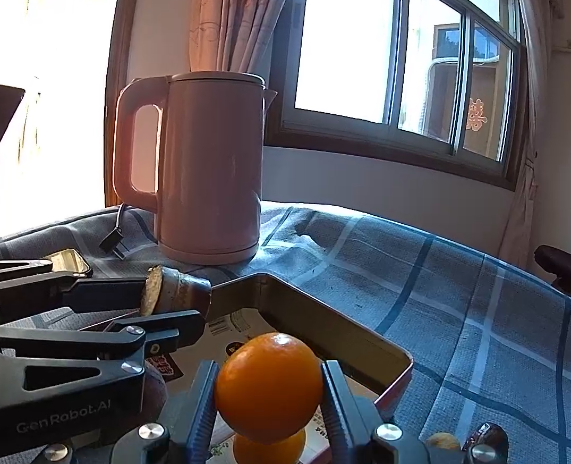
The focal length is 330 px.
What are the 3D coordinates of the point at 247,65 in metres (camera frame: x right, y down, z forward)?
(-0.109, -0.524, 0.917)

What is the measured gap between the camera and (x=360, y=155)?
52.23 inches

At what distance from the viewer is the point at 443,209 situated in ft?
5.436

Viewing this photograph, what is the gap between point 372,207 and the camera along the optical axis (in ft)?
4.733

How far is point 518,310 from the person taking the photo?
30.0 cm

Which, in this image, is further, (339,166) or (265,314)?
(339,166)

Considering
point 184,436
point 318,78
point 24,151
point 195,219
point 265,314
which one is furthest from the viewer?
point 318,78

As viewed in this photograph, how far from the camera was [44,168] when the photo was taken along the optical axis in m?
0.905

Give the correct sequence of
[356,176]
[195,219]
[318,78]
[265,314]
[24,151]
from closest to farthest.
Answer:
[265,314] → [195,219] → [24,151] → [318,78] → [356,176]

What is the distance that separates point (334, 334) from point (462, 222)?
1863mm

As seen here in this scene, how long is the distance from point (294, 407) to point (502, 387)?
23.9 cm

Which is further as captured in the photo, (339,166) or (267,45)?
(339,166)

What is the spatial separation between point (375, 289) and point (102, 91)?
3.437ft

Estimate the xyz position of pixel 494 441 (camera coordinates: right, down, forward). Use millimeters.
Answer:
(131, 118, 136)

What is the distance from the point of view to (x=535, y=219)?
1922 millimetres

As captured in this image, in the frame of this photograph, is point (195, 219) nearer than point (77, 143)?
Yes

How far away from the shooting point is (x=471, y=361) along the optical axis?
9.88 inches

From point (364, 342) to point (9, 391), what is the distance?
0.207m

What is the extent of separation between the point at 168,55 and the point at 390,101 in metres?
0.976

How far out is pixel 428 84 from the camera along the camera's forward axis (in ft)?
4.913

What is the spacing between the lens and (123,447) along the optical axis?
2.35 inches

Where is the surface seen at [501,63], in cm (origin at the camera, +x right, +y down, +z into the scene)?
(150.0, -124.7, 168.7)

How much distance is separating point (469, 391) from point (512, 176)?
2.258m
